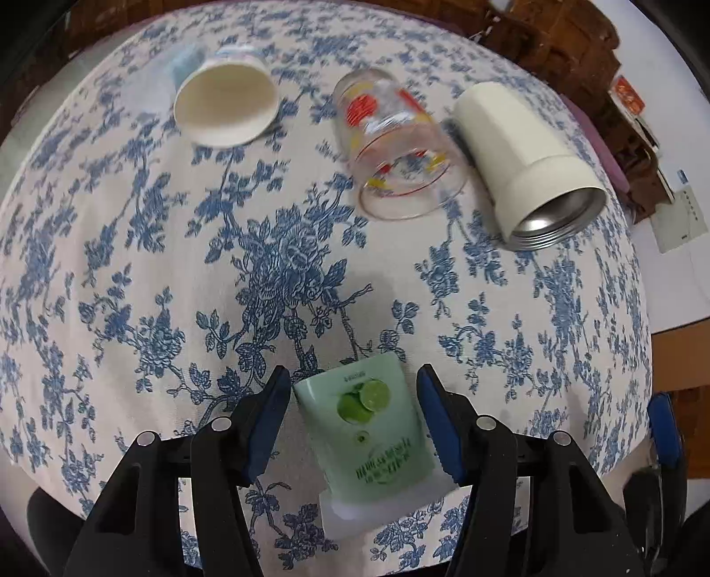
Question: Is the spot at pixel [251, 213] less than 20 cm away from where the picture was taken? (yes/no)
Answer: Yes

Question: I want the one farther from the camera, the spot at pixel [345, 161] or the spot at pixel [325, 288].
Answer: spot at pixel [345, 161]

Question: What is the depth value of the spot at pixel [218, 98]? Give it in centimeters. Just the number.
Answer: 12

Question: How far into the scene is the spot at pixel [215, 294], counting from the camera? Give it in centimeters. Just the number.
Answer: 14

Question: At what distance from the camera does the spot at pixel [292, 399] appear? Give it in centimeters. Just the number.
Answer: 13

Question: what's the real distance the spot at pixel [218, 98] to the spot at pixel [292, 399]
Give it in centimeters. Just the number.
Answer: 19

